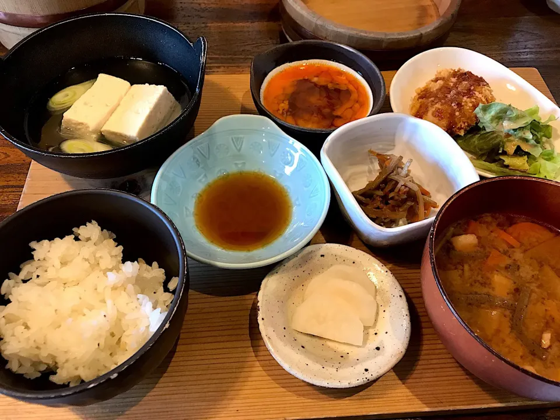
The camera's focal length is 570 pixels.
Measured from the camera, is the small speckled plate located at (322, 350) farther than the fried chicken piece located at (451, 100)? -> Nope
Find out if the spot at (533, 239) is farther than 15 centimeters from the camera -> Yep
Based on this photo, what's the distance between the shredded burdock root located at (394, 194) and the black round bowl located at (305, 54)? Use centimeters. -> Around 15.8 centimeters
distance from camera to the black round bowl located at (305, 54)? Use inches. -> Around 19.1 inches
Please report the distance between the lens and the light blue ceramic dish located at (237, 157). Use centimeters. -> Around 43.6 centimeters
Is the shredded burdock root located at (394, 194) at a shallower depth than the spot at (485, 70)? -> Yep
